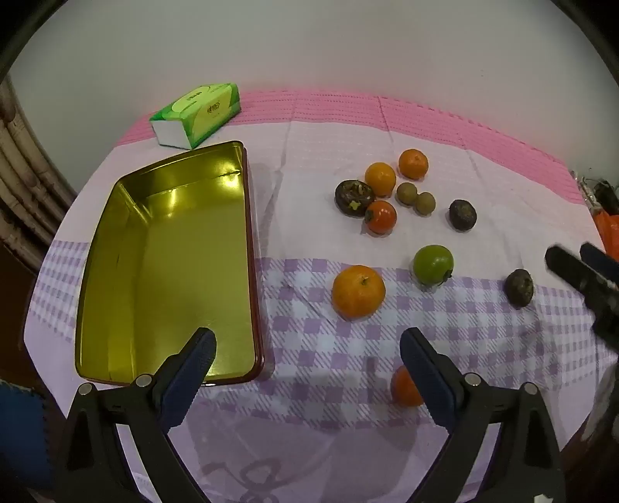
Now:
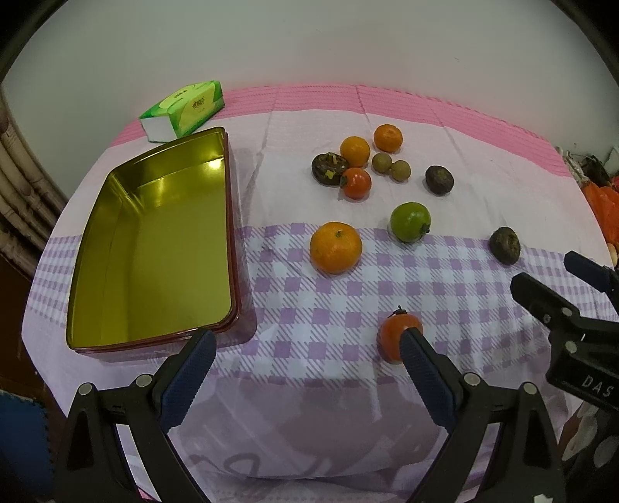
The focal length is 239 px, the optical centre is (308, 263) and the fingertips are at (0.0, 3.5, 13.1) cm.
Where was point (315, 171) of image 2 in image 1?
[339, 199]
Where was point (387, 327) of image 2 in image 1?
[402, 374]
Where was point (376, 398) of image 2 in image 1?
[386, 439]
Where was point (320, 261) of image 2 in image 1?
[342, 307]
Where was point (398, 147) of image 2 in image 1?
[423, 174]
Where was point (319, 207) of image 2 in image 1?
[341, 240]
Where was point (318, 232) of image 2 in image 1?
[342, 276]
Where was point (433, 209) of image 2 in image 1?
[455, 248]
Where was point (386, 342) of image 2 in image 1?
[400, 387]
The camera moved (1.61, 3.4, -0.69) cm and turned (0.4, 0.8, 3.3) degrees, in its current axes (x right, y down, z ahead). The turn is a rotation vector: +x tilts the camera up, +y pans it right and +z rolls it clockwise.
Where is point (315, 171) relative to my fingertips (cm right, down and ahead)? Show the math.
Match in image 1: (339, 199)
Lens distortion: too large to triangulate
Estimated depth: about 23.9 cm
Right of the camera: about 0.8 cm
Down from the camera: about -9.7 cm
From the fingertips = (right, down, depth) - fingertips = (0.8, -9.7, 23.9) - (0.0, 3.5, 13.1) = (0.8, -13.2, 10.8) cm
Is that point where the fingertips would close? no
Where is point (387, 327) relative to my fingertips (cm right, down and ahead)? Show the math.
Match in image 1: (402, 374)
Lens distortion: too large to triangulate
Estimated depth: about 15.3 cm
Right of the camera: about 5.4 cm
Down from the camera: about 4.3 cm
From the fingertips = (right, down, depth) - fingertips = (5.4, 4.3, 15.3) - (0.0, 3.5, 13.1) = (5.4, 0.8, 2.2) cm
Is that point where the fingertips would close? no
